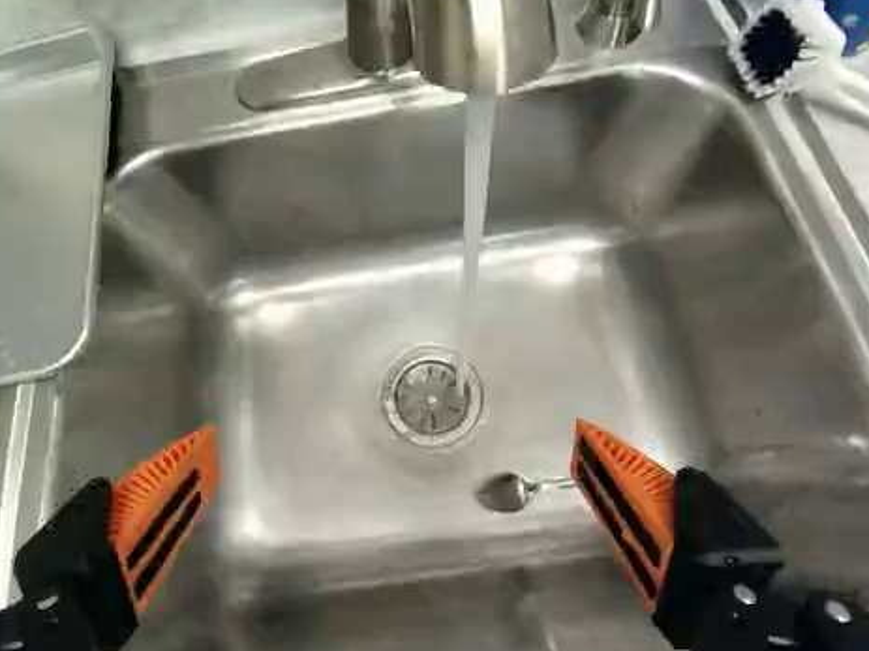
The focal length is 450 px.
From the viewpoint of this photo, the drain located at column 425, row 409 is 51 centimeters away.
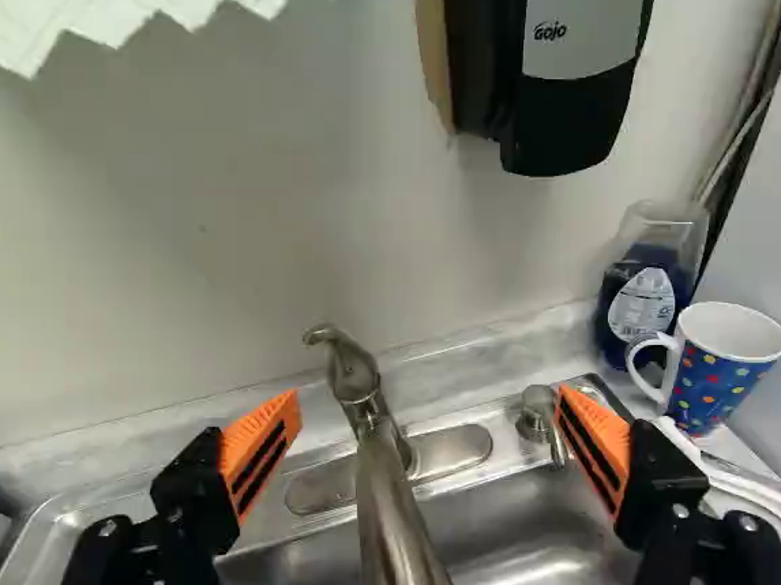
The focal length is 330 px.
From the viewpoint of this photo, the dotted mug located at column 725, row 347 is 32 centimeters away.
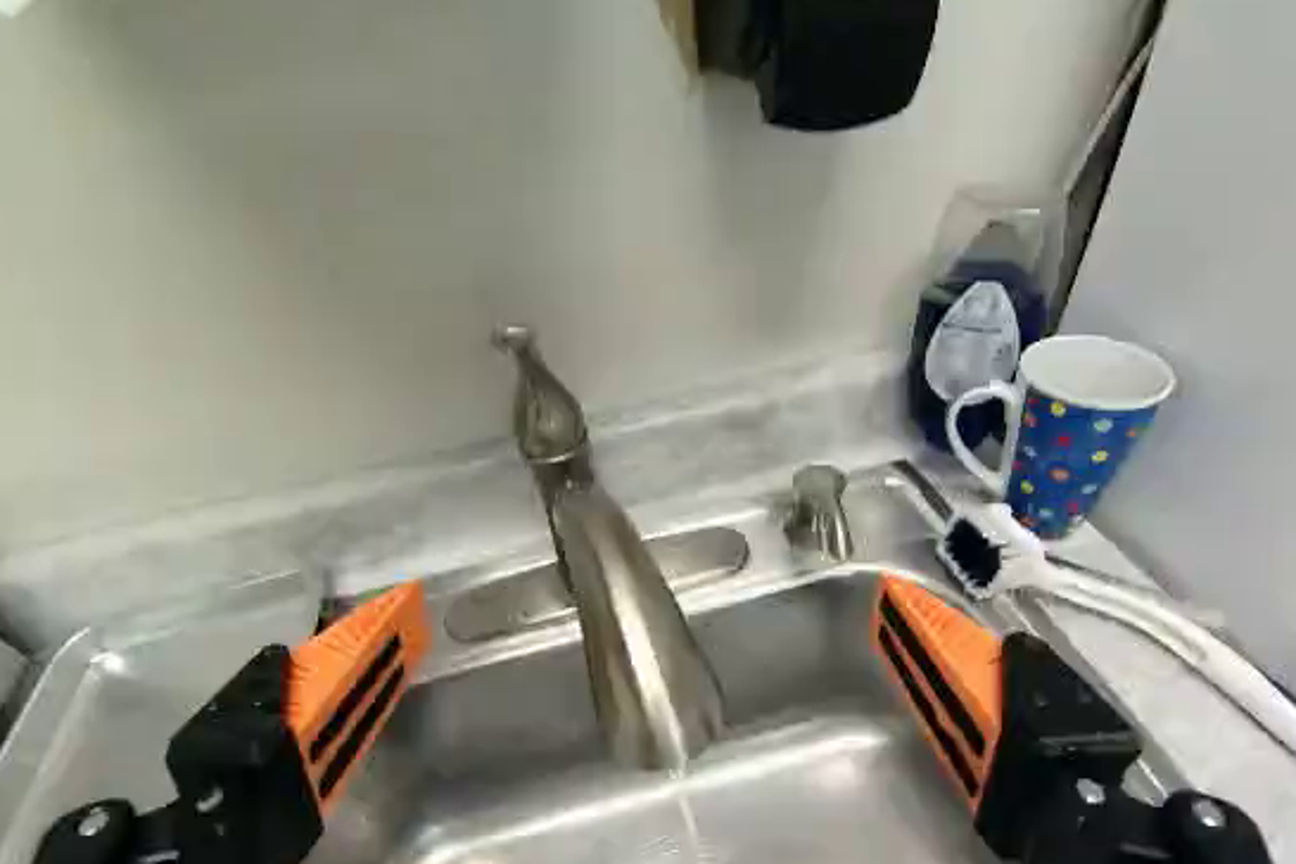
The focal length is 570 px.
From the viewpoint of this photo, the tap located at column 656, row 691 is 21 centimeters away.
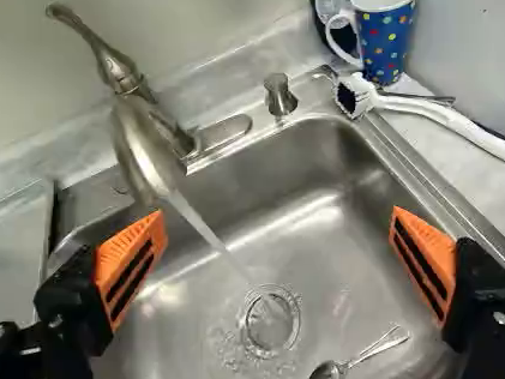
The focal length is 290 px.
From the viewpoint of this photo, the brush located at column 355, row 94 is 42 centimeters away.
